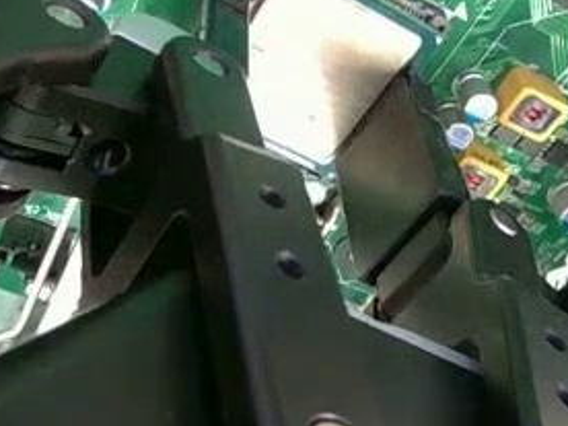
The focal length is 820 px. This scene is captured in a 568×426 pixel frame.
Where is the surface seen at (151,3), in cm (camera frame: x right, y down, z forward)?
(-2.5, -3.9, 15.0)

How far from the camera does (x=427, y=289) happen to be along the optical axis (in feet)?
0.411

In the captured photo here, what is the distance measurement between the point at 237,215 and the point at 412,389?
2.7 centimetres

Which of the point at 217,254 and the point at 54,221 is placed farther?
the point at 54,221

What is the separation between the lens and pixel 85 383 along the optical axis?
0.225 ft

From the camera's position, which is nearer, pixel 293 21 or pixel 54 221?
pixel 293 21

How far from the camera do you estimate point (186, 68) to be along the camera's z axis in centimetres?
11.0

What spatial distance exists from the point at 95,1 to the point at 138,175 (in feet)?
0.159

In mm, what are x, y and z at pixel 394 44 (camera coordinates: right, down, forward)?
(20, -31, 149)

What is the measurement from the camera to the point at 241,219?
0.087 meters

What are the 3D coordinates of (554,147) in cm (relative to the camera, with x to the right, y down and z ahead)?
(5.6, -1.4, 17.3)

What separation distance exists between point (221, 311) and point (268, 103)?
84 mm

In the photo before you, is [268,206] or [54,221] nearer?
[268,206]

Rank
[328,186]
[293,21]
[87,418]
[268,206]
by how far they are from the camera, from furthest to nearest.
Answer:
1. [328,186]
2. [293,21]
3. [268,206]
4. [87,418]

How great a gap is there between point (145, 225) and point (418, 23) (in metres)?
0.073

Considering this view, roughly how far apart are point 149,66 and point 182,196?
3.3 cm

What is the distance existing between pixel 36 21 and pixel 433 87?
8.5cm

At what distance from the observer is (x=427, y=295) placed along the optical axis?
123 millimetres

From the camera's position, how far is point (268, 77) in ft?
0.500

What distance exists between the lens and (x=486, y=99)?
0.157 m

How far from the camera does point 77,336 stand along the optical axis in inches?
2.86

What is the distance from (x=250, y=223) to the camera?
3.42 inches

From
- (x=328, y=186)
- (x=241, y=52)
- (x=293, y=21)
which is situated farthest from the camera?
(x=328, y=186)
